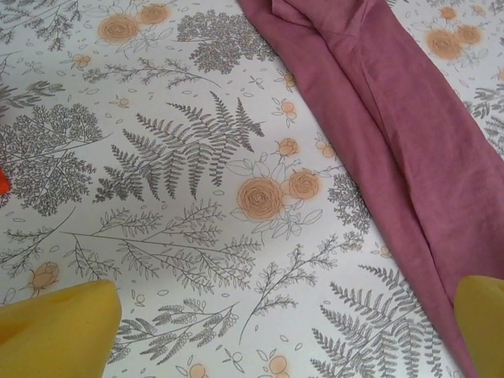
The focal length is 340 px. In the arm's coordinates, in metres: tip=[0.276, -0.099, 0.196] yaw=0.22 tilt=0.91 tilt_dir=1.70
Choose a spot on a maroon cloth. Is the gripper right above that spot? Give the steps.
Maroon cloth: at (455, 217)
Going straight down, the gripper lands at: (258, 320)
Error right in the picture: about 0.176 m
Error up in the picture: about 0.084 m
Picture right, in the arm's axes = (cos(yaw), sin(yaw)) = (cos(0.22), sin(0.22)) = (0.976, 0.218)
Picture up, in the arm's axes = (-sin(yaw), cos(yaw)) = (-0.218, 0.976)
Move = error right * picture right + error up * picture up = 0.176 * (0.976, 0.218) + 0.084 * (-0.218, 0.976) = (0.153, 0.120) m
New position = tip + move = (0.276, -0.099) + (0.153, 0.120) = (0.429, 0.021) m
Distance to move = sqrt(0.153^2 + 0.120^2) = 0.194 m
Lined up (within 0.02 m)? 0.194 >= 0.02, so no
